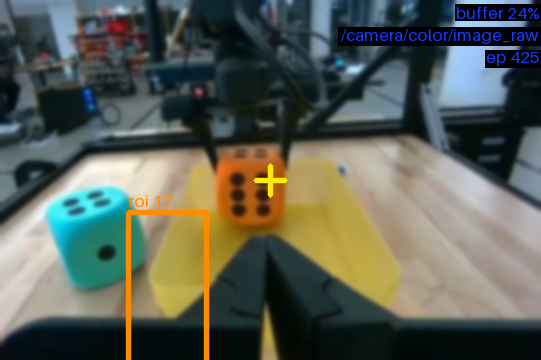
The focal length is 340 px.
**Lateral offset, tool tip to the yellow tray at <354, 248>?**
Right 4.4 in.

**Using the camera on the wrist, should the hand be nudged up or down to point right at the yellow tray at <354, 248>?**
Down.

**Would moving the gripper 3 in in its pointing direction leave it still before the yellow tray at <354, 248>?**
Yep.

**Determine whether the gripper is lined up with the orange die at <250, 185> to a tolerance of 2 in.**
Nope.

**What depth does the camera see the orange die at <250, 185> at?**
Around 15.3 in.

